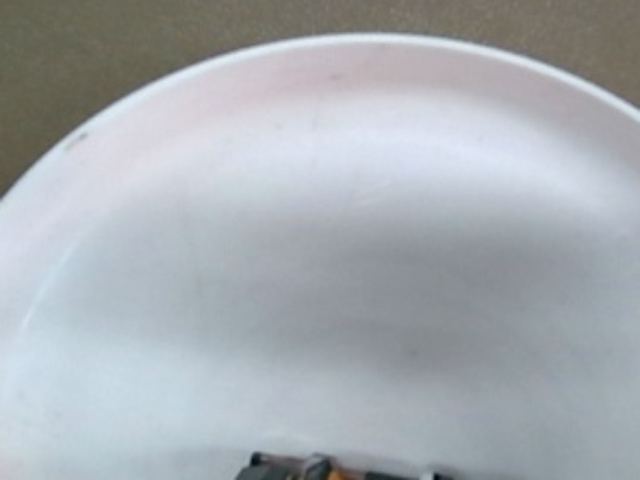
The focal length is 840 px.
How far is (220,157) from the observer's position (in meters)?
0.166

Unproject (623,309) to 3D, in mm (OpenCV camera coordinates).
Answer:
(61, 14, 162)

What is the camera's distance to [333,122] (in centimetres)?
16.3

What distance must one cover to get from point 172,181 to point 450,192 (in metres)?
0.053

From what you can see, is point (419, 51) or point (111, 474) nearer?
point (419, 51)

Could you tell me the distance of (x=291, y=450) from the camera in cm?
17.6

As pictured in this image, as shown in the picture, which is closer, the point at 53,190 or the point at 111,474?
the point at 53,190

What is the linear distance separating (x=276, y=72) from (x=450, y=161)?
37mm

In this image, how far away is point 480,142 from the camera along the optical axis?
15.9 centimetres

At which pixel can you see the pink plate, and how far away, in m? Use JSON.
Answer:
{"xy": [122, 309], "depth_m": 0.174}

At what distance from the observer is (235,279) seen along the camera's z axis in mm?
171

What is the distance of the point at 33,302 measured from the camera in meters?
0.171

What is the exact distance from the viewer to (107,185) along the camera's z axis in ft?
0.536

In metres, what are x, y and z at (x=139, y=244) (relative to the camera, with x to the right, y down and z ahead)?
(-0.035, 0.001, 0.171)

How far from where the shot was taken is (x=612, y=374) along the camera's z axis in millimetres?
165

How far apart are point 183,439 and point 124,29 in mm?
83
